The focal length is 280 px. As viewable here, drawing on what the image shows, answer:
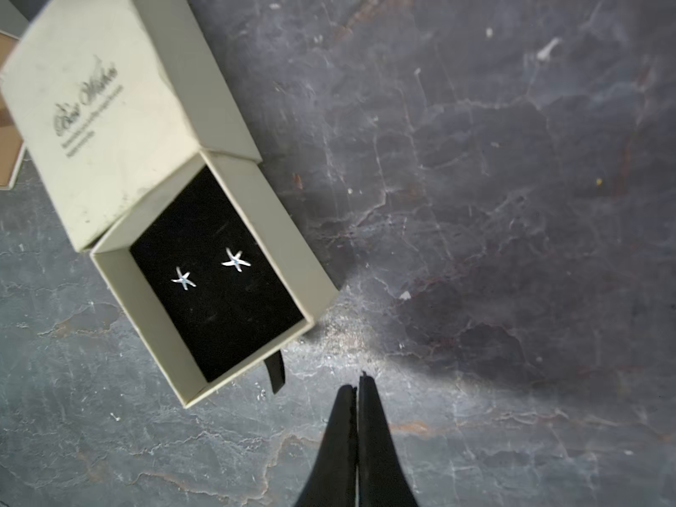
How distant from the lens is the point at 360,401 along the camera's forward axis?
0.087 metres

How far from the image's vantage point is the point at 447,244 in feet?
0.359

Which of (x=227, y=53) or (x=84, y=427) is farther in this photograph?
(x=84, y=427)

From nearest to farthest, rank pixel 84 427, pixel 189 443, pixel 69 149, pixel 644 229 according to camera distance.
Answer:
pixel 644 229
pixel 69 149
pixel 189 443
pixel 84 427

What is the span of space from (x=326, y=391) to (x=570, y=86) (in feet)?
0.487

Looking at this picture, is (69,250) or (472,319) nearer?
(472,319)

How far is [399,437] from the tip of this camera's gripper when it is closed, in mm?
49

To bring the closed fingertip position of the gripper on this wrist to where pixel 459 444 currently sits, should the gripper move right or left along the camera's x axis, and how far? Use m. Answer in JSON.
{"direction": "right", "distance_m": 0.046}

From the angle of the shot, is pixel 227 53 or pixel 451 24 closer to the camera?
pixel 451 24

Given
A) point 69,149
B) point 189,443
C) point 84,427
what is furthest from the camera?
point 84,427

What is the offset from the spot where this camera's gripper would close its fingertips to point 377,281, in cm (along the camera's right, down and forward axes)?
(1.1, -3.7, 2.5)

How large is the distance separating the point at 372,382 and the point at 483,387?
5.2cm

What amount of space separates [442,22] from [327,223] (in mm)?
82

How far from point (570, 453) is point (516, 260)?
2.87 inches

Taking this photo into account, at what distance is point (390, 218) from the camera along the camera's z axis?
11.5 cm

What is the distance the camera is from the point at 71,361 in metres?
0.203

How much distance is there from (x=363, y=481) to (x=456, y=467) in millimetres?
85

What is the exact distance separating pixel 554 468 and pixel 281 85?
0.601 feet

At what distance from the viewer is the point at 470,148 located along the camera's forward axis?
101 millimetres

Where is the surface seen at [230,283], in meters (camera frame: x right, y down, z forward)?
(-0.047, 0.012, 0.128)

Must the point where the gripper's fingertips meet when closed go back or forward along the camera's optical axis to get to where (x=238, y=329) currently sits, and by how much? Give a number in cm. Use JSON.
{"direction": "forward", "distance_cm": 3.4}

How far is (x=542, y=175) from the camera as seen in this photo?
0.312 ft

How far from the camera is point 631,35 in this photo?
0.267ft

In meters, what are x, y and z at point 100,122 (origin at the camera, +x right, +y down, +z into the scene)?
(-0.091, -0.047, 0.113)

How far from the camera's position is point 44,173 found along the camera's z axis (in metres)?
0.127

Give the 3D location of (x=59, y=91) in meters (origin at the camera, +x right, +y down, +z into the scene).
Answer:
(-0.110, -0.060, 0.117)

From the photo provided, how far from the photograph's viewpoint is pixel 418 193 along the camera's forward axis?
11.0 centimetres
